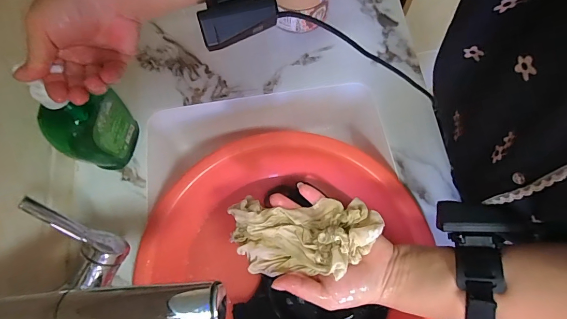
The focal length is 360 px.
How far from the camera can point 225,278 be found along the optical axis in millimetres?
505

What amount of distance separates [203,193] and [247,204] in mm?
108

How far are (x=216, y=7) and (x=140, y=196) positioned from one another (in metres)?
0.28

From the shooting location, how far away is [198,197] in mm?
475

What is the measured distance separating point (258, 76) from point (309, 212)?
232mm

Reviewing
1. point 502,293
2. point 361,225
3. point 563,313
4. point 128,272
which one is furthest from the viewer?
point 128,272

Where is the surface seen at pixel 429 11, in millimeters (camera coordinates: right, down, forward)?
(415, -419, 1010)

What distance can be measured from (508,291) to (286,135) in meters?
0.30

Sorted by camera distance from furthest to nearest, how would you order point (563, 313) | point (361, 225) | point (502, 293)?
point (361, 225) > point (502, 293) > point (563, 313)

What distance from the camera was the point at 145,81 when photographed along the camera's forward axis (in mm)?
522

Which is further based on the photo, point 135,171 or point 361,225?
point 135,171

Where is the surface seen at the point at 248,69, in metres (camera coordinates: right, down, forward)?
(-0.052, -0.133, 0.528)

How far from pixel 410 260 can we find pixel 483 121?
0.14m

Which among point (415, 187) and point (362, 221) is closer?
point (362, 221)

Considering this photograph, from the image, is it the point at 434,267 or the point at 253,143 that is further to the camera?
the point at 253,143

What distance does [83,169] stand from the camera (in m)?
0.47

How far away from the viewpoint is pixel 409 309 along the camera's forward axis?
33.6cm

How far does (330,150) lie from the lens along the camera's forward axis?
0.48 meters

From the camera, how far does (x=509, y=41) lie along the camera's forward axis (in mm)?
272

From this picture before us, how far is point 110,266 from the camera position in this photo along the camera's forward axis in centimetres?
35.0

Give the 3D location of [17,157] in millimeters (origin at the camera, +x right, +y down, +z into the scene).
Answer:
(-290, -3, 388)

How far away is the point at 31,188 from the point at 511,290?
0.48 meters

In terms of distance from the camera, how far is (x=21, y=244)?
373 millimetres
